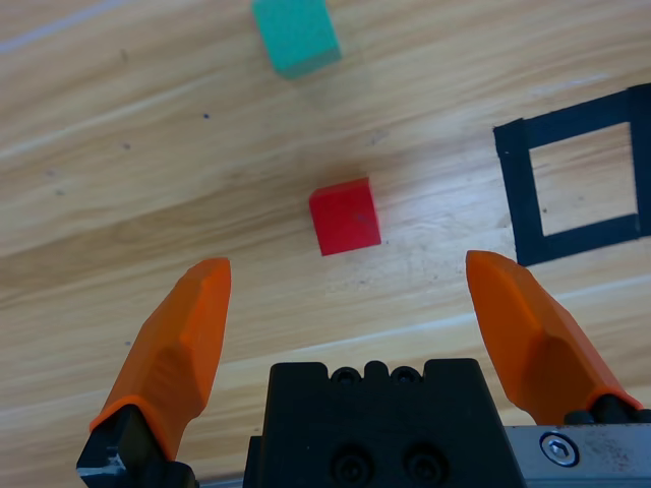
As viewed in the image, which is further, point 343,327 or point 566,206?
point 343,327

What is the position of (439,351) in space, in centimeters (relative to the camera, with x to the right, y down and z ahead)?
(9.1, 8.3, 31.7)

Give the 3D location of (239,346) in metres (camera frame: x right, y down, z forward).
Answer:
(-0.071, 0.083, 0.336)

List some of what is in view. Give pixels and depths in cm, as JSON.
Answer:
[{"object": "green cube", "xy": [295, 37], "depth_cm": 22.8}, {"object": "red cube", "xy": [346, 217], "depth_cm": 25.4}]

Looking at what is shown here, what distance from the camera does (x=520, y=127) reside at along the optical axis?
0.872 ft

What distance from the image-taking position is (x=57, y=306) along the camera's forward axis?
0.34m

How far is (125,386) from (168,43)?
0.876ft

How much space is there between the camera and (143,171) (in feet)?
0.99

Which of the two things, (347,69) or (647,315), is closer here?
(347,69)

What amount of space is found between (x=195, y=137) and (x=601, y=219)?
29.4cm

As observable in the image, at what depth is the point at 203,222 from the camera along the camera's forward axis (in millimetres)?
309

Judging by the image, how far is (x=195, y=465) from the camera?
37.6 centimetres

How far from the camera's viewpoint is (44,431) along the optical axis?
385mm

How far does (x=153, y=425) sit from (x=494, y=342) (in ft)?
0.31

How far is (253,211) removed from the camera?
0.30 m

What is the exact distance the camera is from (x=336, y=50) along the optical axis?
23.4 centimetres

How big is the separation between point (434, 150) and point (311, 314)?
15.5cm

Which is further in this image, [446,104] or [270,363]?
[270,363]
